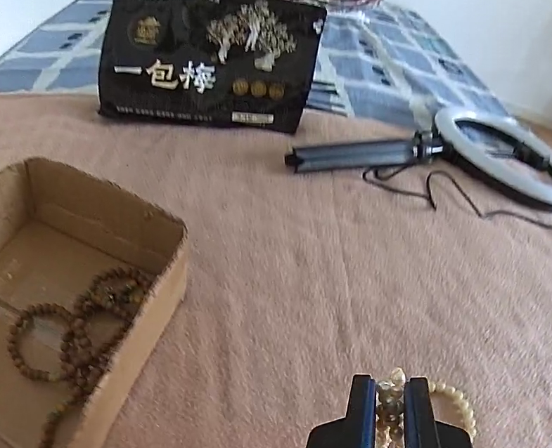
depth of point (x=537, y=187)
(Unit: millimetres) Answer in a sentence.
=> Measured from the camera, point (x=537, y=187) is 483mm away.
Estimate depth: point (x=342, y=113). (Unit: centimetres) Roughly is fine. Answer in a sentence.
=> From the viewpoint of this photo, point (x=342, y=113) is 61cm away.
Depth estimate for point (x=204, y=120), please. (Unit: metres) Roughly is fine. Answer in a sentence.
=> Along the camera's viewing axis, point (x=204, y=120) is 0.47m out.
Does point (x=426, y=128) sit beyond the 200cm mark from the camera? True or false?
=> False
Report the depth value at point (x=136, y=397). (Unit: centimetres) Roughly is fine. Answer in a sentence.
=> In camera coordinates, point (x=136, y=397) has a depth of 25cm.
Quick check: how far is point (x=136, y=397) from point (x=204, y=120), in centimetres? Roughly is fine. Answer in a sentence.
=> A string stretched from point (x=136, y=397) to point (x=204, y=120) would measure 31cm.
